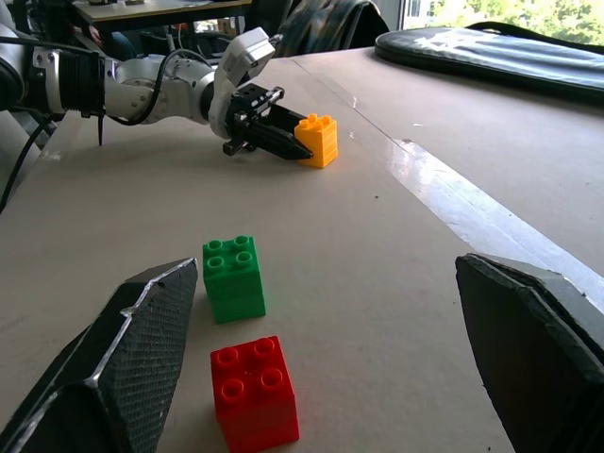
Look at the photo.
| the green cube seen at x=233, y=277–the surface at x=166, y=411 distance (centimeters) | 12 |
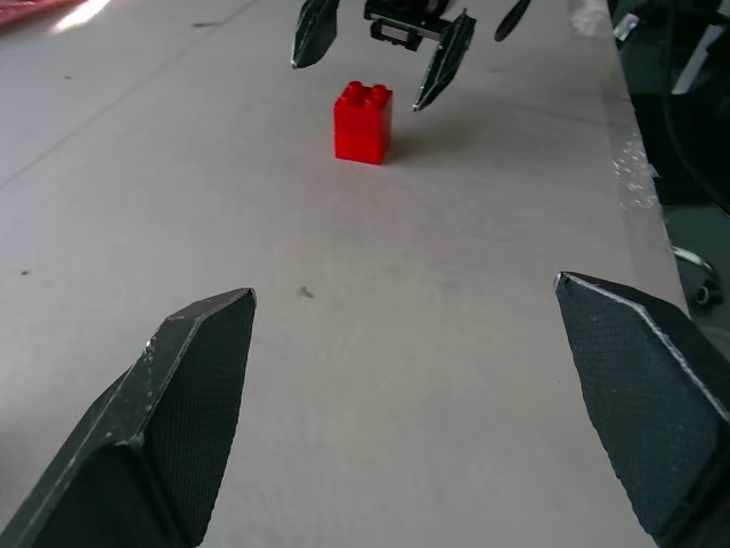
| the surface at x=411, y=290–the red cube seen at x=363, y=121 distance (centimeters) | 12 |
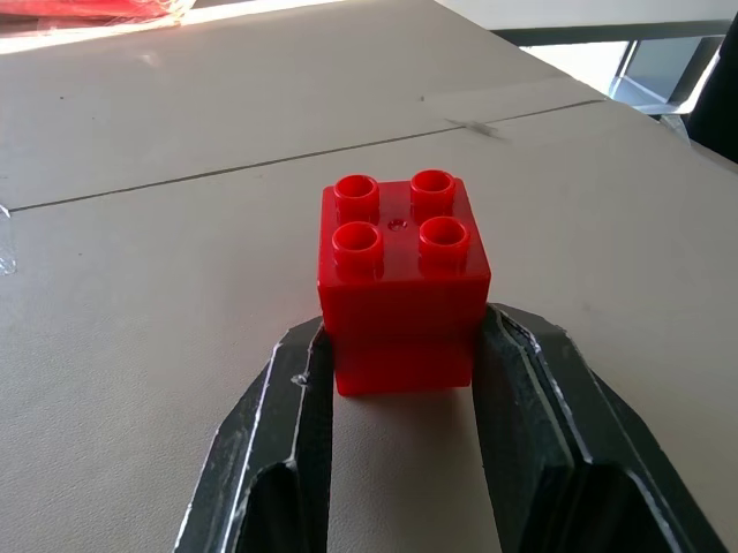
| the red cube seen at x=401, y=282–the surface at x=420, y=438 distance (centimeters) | 4 |
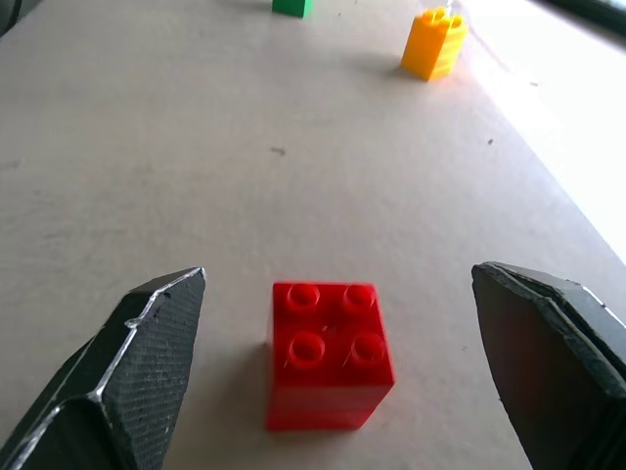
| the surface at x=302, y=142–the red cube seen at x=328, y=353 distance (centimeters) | 15 |
